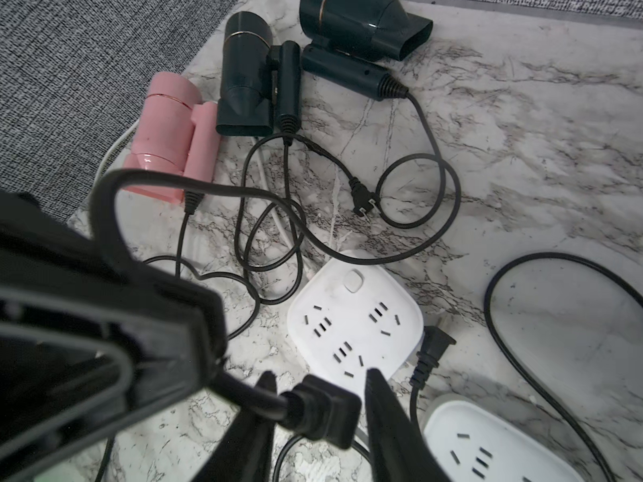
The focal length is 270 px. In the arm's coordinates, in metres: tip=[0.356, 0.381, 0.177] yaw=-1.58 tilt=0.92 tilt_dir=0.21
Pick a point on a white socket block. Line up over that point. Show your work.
White socket block: at (355, 320)
Spot straight below the gripper: (324, 388)
Gap right in the image ≈ -0.010 m, ignoring height (the point only appears right of the landing spot because of the viewpoint)
Gap up in the image ≈ 0.040 m
Image right, in the arm's axes = (cos(yaw), sin(yaw)) = (cos(-1.58), sin(-1.58)) = (-0.009, -1.000)
Image up, in the arm's axes = (-sin(yaw), cos(yaw)) = (1.000, -0.009)
Move = gap right × image right + gap up × image up = -0.010 × (-0.009, -1.000) + 0.040 × (1.000, -0.009) = (0.040, 0.010) m
Goal = tip + move = (0.356, 0.381) + (0.040, 0.010) = (0.396, 0.391) m
Distance to move = √(0.040² + 0.010²) = 0.041 m
Lined up before moving (within 0.02 m)? 0.041 ≥ 0.02, so no
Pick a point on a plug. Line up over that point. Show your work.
Plug: at (365, 199)
Spot straight below the gripper: (324, 388)
Gap right in the image ≈ 0.004 m
Gap up in the image ≈ 0.153 m
Image right, in the arm's axes = (cos(yaw), sin(yaw)) = (cos(-1.58), sin(-1.58)) = (-0.009, -1.000)
Image up, in the arm's axes = (-sin(yaw), cos(yaw)) = (1.000, -0.009)
Move = gap right × image right + gap up × image up = 0.004 × (-0.009, -1.000) + 0.153 × (1.000, -0.009) = (0.153, -0.005) m
Goal = tip + move = (0.356, 0.381) + (0.153, -0.005) = (0.509, 0.376) m
Distance to move = √(0.153² + (-0.005)²) = 0.153 m
Lined up before moving (within 0.02 m)? 0.153 ≥ 0.02, so no
